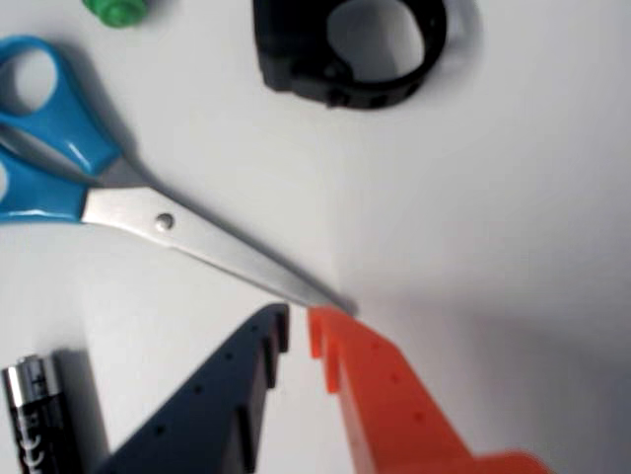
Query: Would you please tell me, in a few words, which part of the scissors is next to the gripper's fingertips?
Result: The tip of the blades
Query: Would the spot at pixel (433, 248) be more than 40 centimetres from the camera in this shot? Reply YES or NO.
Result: NO.
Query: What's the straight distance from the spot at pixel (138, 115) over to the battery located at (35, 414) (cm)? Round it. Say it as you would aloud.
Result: Six centimetres.
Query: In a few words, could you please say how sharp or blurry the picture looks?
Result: Slightly soft and blurry
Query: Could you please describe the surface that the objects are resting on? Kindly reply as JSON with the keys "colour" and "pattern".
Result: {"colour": "white", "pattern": "plain"}
